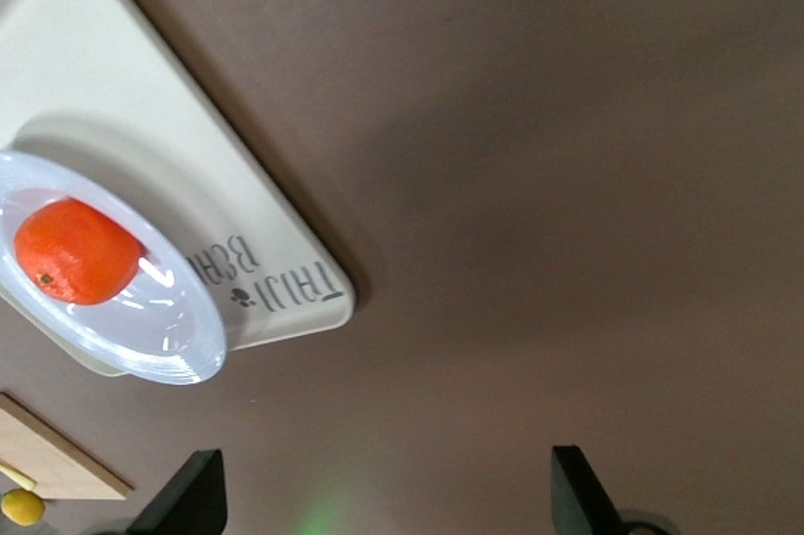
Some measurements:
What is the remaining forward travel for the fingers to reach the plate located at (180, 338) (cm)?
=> ~28 cm
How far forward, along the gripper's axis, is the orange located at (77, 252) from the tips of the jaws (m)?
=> ~0.20 m
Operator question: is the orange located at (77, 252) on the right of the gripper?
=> No
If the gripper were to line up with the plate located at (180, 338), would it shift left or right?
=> Left
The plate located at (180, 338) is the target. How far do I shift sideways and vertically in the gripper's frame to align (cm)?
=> Left by 19 cm, down by 4 cm
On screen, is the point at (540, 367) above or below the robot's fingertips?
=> Above
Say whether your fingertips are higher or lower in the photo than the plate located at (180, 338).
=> Lower
